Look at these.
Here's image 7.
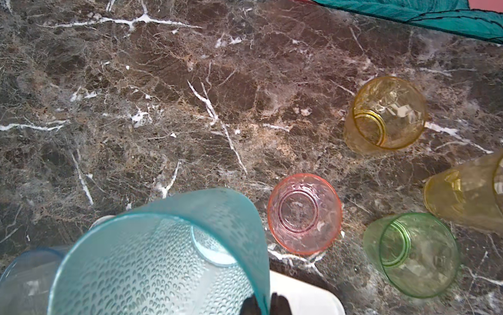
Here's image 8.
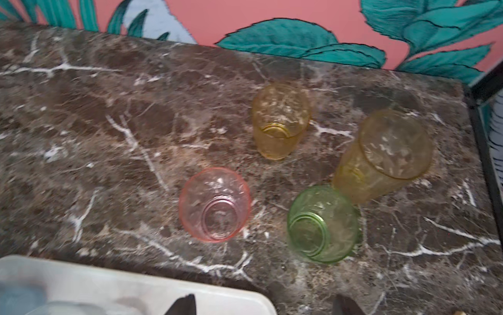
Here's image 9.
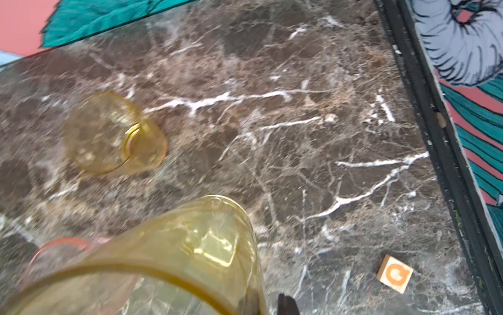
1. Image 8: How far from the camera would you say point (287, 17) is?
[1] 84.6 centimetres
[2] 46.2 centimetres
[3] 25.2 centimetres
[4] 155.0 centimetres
[2] 46.2 centimetres
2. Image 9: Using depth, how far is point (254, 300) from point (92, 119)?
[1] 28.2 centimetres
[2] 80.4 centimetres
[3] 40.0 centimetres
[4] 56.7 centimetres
[1] 28.2 centimetres
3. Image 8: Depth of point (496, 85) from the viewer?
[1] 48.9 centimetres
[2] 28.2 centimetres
[1] 48.9 centimetres
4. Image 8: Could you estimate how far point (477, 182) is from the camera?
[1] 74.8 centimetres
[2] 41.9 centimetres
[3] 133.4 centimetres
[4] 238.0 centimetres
[2] 41.9 centimetres
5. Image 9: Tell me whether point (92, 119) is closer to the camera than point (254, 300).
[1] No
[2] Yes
[1] No
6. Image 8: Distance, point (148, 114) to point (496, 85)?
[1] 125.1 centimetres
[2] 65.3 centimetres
[2] 65.3 centimetres
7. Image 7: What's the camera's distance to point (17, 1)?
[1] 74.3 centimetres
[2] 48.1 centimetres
[2] 48.1 centimetres
